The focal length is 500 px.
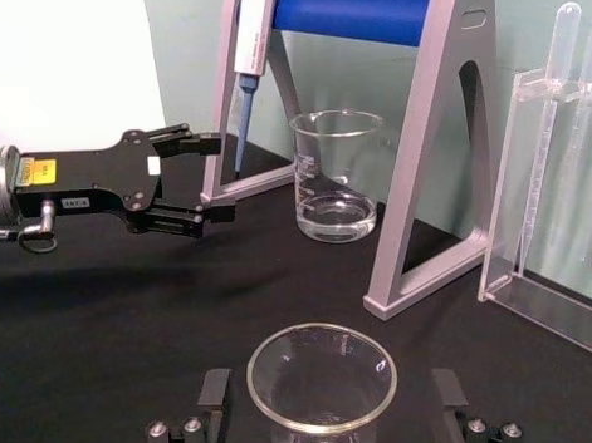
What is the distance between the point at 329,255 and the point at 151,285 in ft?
0.560

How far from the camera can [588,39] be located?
1.009 ft

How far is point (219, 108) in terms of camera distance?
0.551 m

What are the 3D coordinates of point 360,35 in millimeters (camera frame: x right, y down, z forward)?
(52, -150, 398)

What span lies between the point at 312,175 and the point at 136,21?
684mm

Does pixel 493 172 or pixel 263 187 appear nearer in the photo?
pixel 493 172

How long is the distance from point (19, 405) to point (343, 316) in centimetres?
24.0

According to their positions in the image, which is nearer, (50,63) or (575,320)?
(575,320)

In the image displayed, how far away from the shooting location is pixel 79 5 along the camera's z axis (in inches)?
35.95

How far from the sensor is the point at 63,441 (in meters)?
0.306

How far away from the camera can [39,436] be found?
1.021 feet

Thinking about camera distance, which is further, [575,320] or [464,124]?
[464,124]

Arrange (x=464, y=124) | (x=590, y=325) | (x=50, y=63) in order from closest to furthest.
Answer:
(x=590, y=325)
(x=464, y=124)
(x=50, y=63)

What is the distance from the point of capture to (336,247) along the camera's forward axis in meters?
0.501

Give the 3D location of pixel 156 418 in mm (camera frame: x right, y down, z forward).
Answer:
(-90, 127, 318)

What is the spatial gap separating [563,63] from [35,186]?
1.191 feet

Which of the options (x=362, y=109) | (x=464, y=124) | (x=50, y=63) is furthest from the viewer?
(x=50, y=63)

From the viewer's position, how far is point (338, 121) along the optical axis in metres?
0.536

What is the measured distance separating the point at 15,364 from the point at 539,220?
0.437m

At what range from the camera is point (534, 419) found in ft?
0.990

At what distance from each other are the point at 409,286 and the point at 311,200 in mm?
141

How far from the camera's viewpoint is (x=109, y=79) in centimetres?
99.0

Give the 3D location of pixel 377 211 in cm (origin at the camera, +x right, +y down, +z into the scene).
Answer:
(9.6, -1.2, 57.7)
